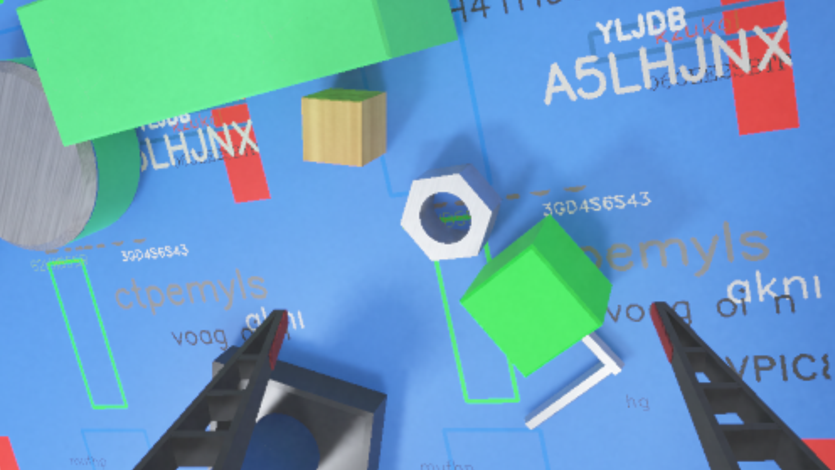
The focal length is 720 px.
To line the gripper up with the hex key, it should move 5 centimeters to the right and 8 centimeters down.
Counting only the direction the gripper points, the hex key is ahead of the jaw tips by 6 centimeters.
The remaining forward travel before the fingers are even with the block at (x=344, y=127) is 9 centimeters.
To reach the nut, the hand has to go left.
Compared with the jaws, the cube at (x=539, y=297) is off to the right.
